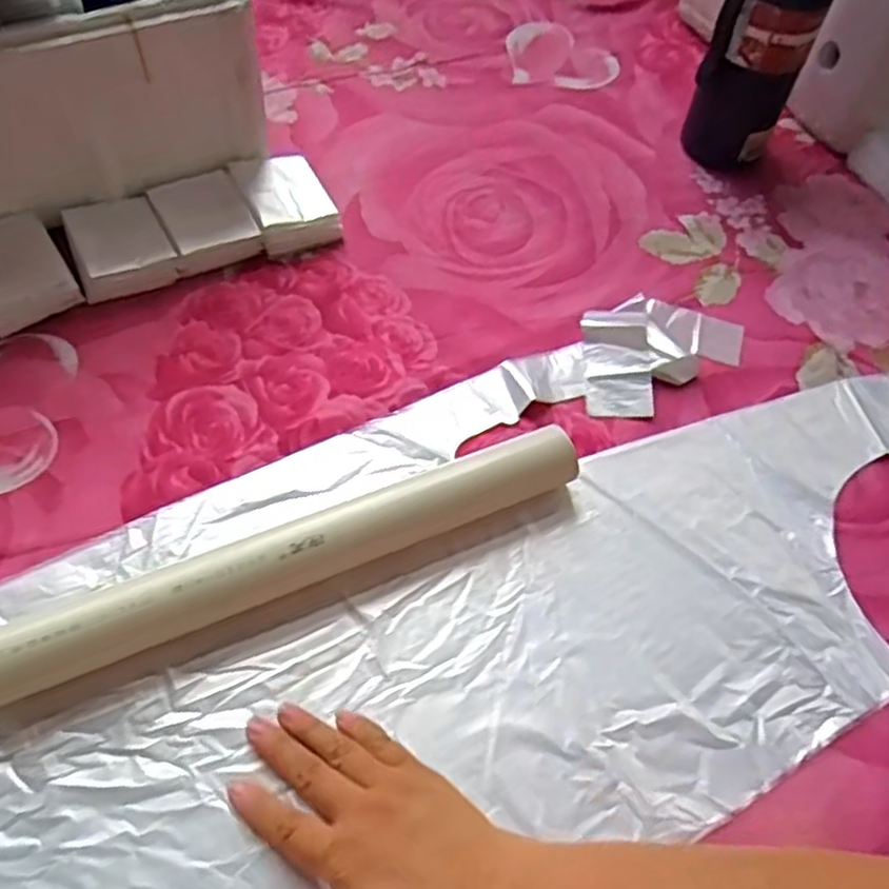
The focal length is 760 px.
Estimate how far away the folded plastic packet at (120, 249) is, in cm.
58.3
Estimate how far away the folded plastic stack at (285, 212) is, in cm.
62.7
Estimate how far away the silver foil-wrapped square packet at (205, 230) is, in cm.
60.4
